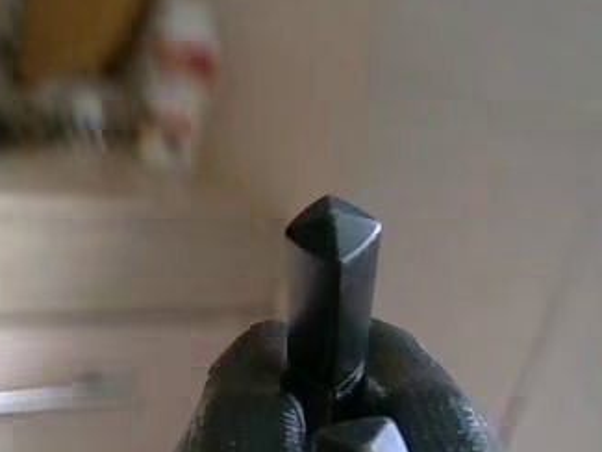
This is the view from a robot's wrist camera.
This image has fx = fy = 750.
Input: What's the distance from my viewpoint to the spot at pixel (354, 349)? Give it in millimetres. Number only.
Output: 77
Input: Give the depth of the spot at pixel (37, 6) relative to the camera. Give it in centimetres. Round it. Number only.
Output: 89
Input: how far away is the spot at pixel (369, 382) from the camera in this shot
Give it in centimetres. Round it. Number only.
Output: 8
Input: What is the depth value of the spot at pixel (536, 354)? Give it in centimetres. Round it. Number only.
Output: 41
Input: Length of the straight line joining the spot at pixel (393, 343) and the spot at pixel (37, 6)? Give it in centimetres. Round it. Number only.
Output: 91
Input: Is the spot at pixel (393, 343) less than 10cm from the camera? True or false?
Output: true
